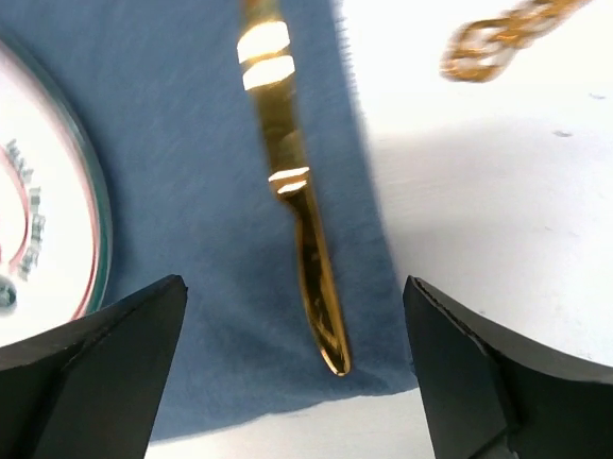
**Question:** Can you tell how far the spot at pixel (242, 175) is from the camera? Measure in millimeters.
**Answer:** about 203 mm

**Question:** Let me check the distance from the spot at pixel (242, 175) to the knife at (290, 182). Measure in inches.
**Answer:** about 0.9 in

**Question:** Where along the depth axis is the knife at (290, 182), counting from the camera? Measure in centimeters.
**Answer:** about 20.4 cm

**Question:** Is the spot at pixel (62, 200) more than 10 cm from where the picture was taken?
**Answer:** yes

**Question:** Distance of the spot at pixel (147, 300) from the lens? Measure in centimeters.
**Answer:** about 11.7 cm

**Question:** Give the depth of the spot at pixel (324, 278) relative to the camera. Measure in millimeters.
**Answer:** about 216 mm

